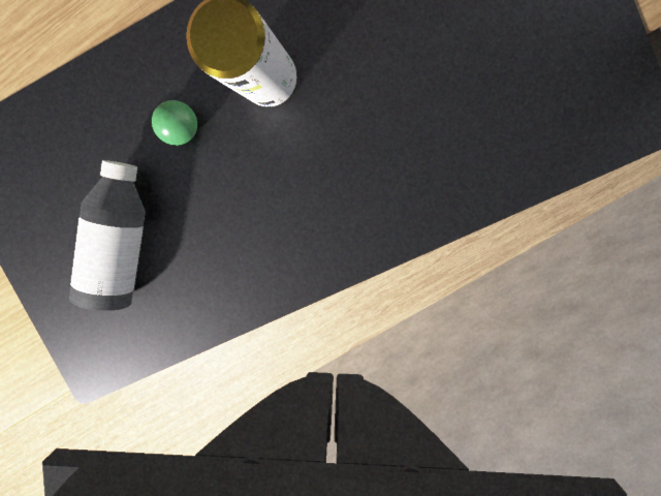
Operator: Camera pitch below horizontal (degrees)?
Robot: Around 80°
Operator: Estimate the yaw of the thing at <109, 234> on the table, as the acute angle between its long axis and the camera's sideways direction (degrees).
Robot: Around 78°
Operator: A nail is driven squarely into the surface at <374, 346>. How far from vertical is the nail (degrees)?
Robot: Around 90°
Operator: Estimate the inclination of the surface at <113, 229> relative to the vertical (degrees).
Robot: Around 57°
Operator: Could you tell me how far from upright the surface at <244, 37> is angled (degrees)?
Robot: Around 90°
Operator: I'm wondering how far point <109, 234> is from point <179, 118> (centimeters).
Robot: Around 12 centimeters
